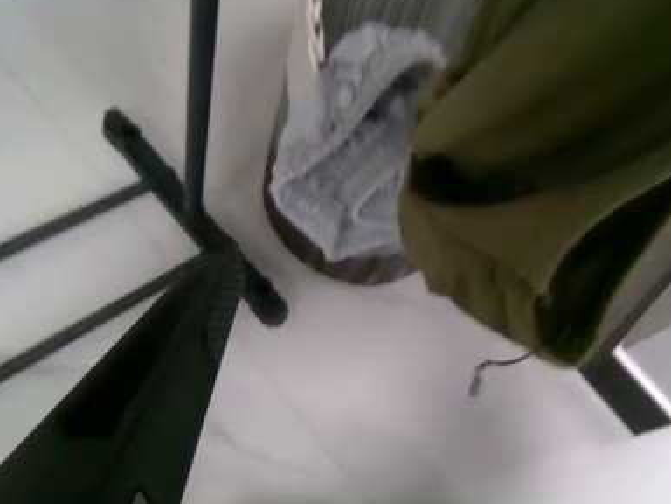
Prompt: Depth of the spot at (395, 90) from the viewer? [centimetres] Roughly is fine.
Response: About 40 cm from the camera.

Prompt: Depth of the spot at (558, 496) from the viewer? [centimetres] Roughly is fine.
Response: About 82 cm from the camera.

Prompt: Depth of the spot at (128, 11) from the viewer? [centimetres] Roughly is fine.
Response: About 108 cm from the camera.

